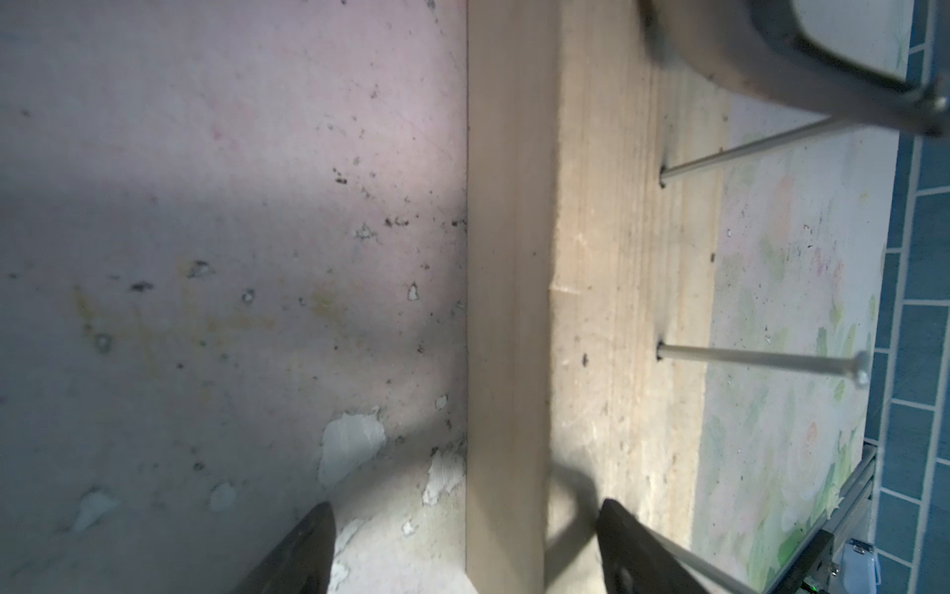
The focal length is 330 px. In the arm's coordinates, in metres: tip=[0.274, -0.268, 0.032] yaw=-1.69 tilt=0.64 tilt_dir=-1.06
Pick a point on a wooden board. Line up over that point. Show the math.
Wooden board: at (592, 265)
Going straight down, the gripper lands at: (432, 471)
Gap right in the picture ≈ 0.028 m
Gap up in the picture ≈ 0.064 m
Picture right, in the arm's axes = (cos(yaw), sin(yaw)) = (cos(-1.69), sin(-1.69)) = (-0.119, -0.993)
Picture up, in the arm's axes = (-sin(yaw), cos(yaw)) = (0.993, -0.119)
Move = gap right · picture right + gap up · picture up = 0.028 · (-0.119, -0.993) + 0.064 · (0.993, -0.119) = (0.060, -0.035) m
Target = tip + move = (0.274, -0.268) + (0.060, -0.035) = (0.334, -0.303) m
Distance to move = √(0.060² + (-0.035)²) = 0.069 m
Lined up before the move (within 0.02 m)? 0.069 ≥ 0.02, so no
